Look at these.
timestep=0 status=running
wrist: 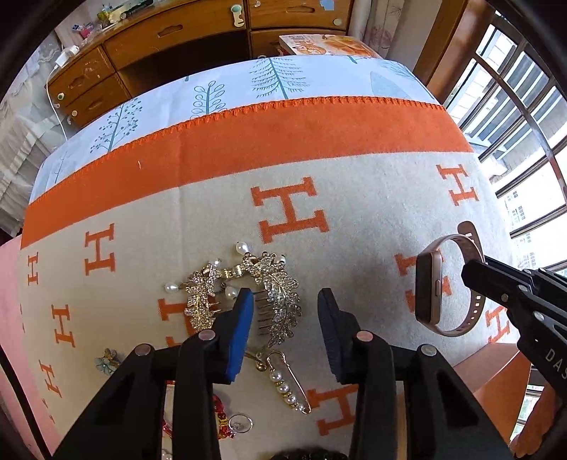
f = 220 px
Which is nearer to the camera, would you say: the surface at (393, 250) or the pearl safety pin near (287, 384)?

pearl safety pin near (287, 384)

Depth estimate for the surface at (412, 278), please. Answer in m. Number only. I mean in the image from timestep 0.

0.137

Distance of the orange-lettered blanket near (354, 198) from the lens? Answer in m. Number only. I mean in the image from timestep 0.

0.154

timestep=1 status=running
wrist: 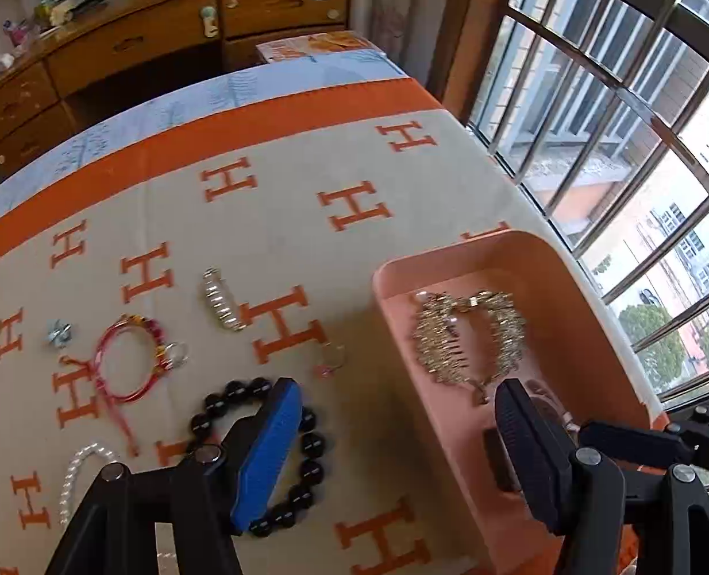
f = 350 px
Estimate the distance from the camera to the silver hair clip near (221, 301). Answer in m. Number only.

0.231

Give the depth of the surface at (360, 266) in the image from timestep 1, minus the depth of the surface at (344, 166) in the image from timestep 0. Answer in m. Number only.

0.088

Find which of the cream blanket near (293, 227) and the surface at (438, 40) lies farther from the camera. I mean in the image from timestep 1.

surface at (438, 40)

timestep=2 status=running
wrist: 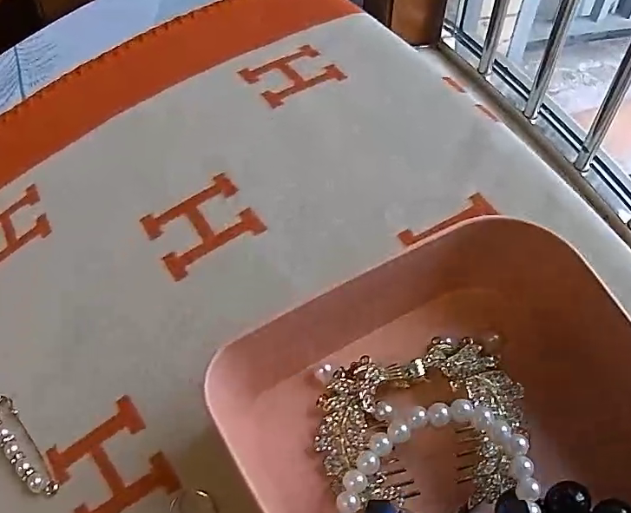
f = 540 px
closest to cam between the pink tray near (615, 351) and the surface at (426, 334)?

pink tray near (615, 351)

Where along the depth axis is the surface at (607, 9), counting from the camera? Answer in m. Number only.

0.557

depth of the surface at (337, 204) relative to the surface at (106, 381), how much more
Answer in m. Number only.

0.036

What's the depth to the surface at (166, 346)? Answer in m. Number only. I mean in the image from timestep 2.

0.210

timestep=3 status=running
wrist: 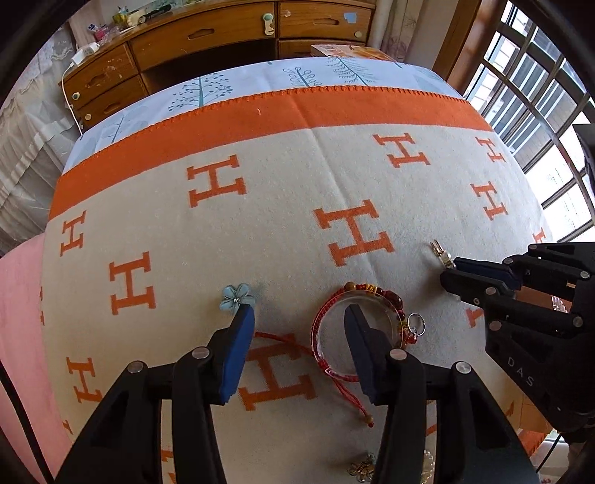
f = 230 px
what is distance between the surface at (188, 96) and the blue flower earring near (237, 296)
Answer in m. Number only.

0.263

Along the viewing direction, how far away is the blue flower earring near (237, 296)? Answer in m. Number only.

0.130

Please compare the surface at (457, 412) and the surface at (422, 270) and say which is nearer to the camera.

surface at (457, 412)

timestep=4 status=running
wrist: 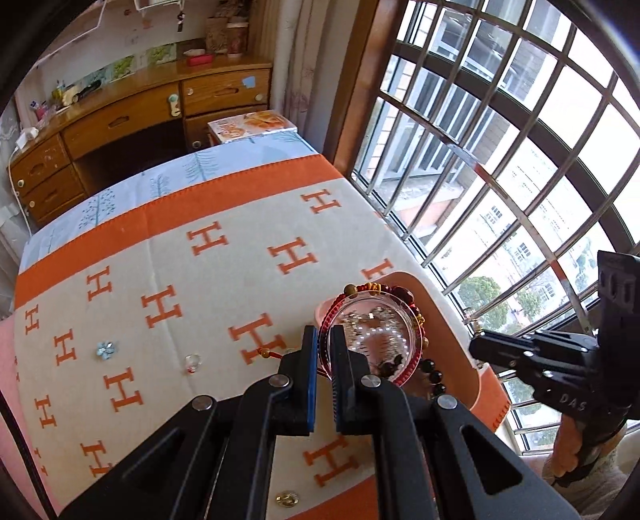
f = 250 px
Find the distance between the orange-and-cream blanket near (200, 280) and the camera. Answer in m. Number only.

0.266

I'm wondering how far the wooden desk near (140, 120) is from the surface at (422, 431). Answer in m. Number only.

1.024

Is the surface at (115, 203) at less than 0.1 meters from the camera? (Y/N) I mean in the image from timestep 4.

N

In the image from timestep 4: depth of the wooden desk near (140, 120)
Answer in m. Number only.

0.575

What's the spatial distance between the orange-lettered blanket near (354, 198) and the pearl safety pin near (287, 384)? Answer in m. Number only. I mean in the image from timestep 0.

0.139

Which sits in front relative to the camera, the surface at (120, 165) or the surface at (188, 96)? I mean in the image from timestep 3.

surface at (120, 165)

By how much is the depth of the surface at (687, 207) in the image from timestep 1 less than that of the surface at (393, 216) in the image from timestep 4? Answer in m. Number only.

0.517

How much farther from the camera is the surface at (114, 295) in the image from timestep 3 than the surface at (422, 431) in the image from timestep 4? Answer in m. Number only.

0.075

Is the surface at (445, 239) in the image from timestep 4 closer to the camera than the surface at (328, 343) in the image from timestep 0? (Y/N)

N

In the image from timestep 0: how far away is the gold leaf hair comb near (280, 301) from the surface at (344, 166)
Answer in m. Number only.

0.113

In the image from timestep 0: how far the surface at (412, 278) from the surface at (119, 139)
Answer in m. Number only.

0.323

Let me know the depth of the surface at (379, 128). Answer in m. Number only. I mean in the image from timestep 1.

0.330

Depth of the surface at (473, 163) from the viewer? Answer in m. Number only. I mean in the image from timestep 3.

0.190

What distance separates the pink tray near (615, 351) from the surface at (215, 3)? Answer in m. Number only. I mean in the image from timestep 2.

0.341

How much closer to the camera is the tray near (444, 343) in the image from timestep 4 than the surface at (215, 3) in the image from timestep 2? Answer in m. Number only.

0.107

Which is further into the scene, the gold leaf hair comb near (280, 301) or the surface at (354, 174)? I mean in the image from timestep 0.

surface at (354, 174)

